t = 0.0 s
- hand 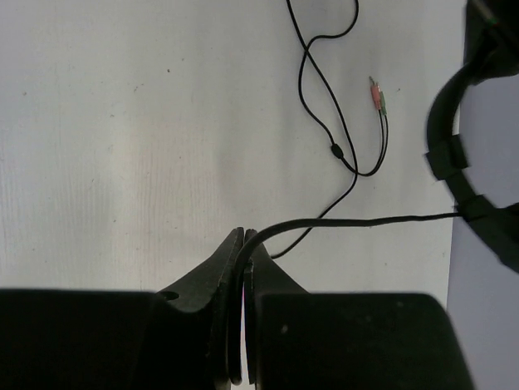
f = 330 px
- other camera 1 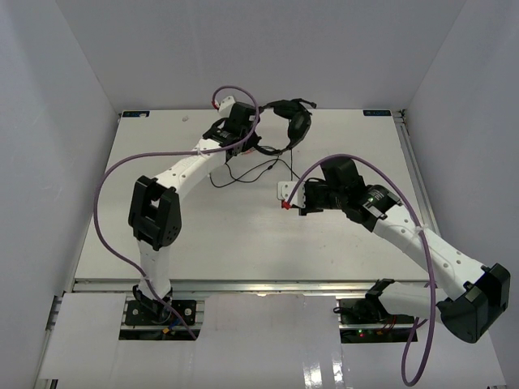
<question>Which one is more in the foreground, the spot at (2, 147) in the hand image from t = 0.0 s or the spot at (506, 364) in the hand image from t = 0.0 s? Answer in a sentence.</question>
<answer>For the spot at (2, 147) in the hand image from t = 0.0 s versus the spot at (506, 364) in the hand image from t = 0.0 s, closer to the camera is the spot at (2, 147) in the hand image from t = 0.0 s.</answer>
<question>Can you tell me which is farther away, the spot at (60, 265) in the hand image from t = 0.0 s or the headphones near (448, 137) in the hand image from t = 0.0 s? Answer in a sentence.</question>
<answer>Given the spot at (60, 265) in the hand image from t = 0.0 s and the headphones near (448, 137) in the hand image from t = 0.0 s, the farther one from the lens is the spot at (60, 265) in the hand image from t = 0.0 s.</answer>
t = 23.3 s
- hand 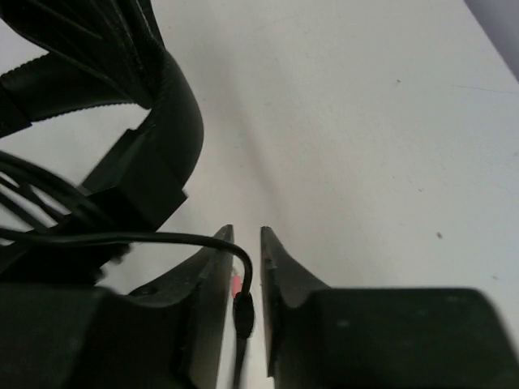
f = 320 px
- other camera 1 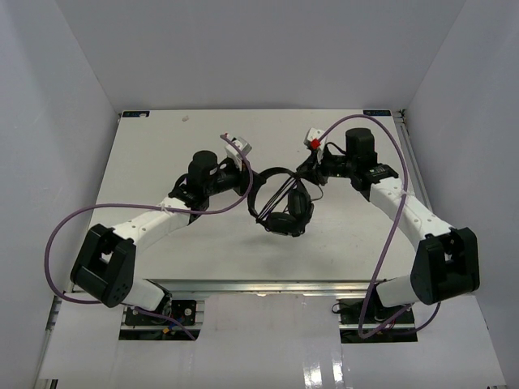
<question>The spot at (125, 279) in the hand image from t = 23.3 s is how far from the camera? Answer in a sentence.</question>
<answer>The spot at (125, 279) in the hand image from t = 23.3 s sits 31.8 cm from the camera.</answer>
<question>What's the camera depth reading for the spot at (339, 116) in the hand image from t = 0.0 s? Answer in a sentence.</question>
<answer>The distance between the lens and the spot at (339, 116) in the hand image from t = 0.0 s is 43.1 cm.</answer>
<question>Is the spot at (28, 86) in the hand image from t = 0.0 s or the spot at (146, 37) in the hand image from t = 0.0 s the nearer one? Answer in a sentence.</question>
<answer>The spot at (28, 86) in the hand image from t = 0.0 s and the spot at (146, 37) in the hand image from t = 0.0 s differ in depth, and the closer of them is the spot at (28, 86) in the hand image from t = 0.0 s.</answer>
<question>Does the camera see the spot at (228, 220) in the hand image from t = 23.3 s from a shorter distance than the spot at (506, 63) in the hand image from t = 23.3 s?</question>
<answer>Yes.</answer>
